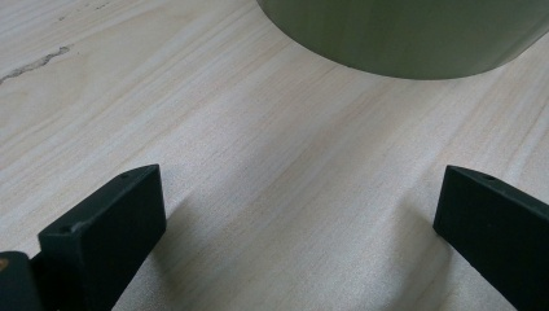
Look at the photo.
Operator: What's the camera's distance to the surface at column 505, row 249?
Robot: 2.6 inches.
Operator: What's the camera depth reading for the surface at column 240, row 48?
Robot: 5.3 inches.
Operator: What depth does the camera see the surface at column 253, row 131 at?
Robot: 4.5 inches.
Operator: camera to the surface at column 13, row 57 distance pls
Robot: 5.2 inches.
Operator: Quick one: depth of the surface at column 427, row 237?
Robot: 3.7 inches.
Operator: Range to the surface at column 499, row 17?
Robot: 3.7 inches.
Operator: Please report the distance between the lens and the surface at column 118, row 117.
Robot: 4.6 inches.
